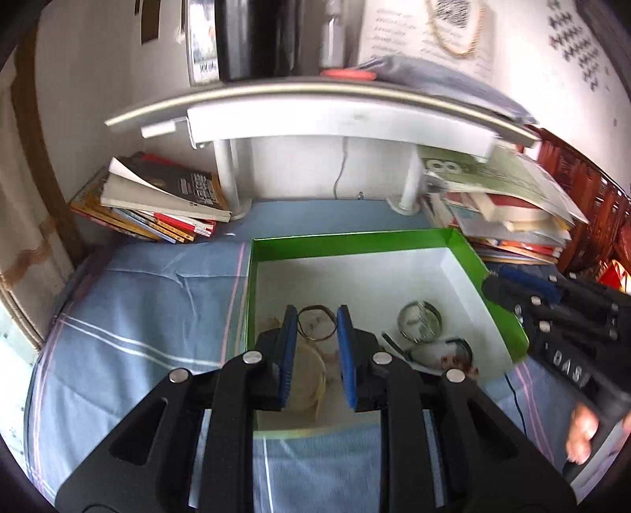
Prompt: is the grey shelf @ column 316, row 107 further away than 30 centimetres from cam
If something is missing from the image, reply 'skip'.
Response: no

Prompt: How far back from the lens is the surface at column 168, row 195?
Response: about 31.3 centimetres

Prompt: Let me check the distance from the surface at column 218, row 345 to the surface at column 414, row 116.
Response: about 29.0 centimetres

